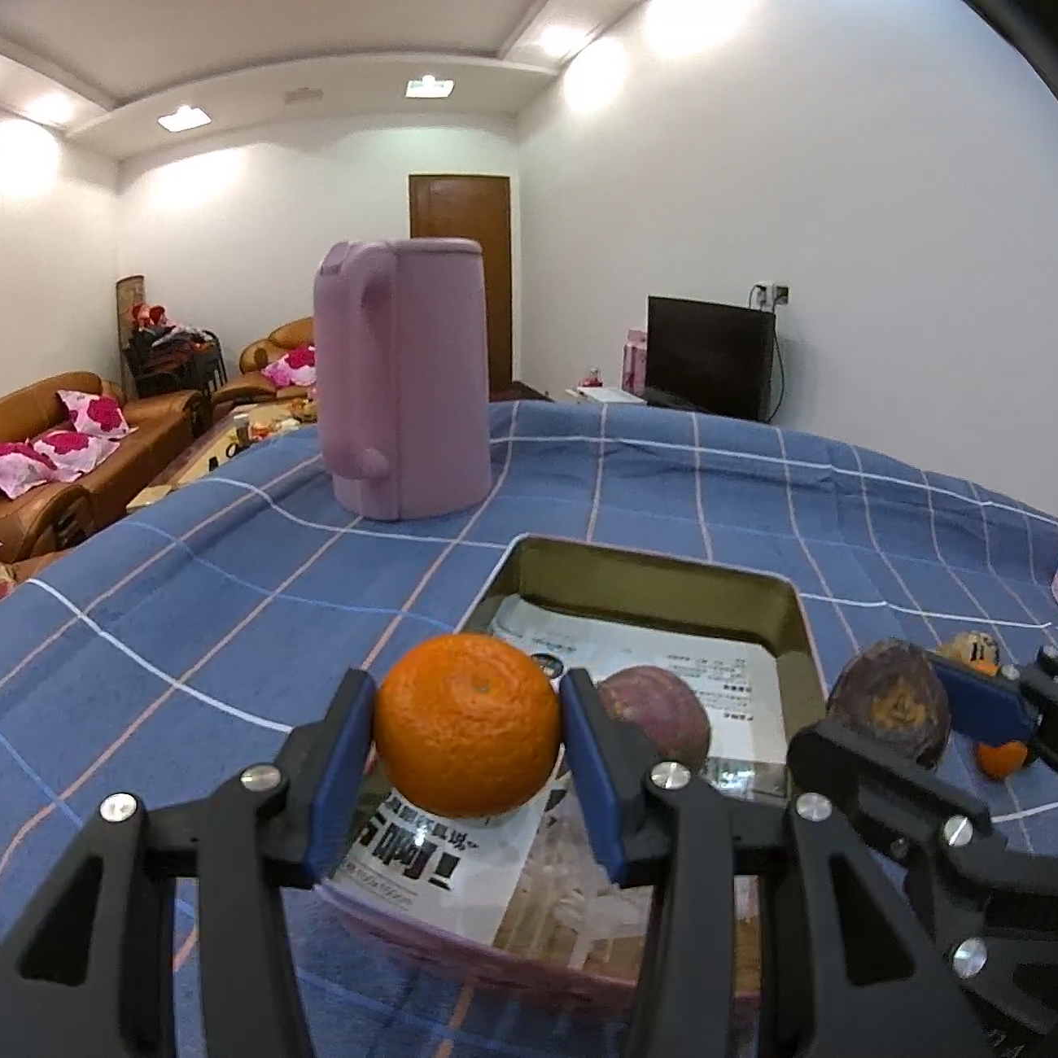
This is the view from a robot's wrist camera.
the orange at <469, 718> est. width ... 42 mm
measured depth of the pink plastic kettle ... 308 mm
